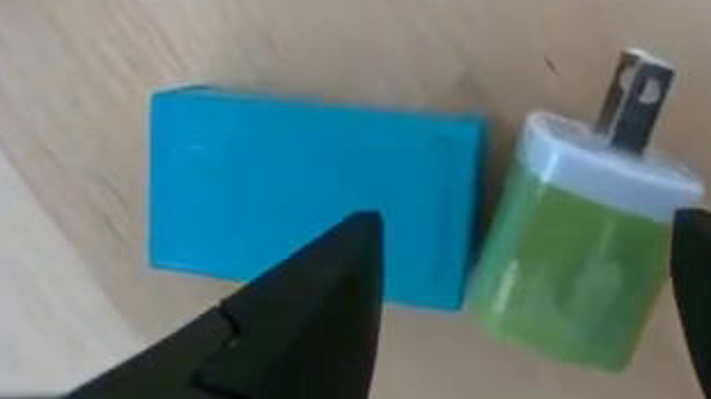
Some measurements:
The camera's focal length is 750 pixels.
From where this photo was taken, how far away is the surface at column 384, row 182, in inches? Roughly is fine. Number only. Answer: 5
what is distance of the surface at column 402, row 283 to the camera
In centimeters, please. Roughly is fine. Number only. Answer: 14
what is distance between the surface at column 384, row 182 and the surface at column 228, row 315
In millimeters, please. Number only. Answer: 62
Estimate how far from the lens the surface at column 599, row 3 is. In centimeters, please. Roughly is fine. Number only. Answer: 13
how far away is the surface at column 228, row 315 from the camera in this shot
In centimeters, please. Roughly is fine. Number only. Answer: 8
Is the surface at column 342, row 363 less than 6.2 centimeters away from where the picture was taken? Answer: no
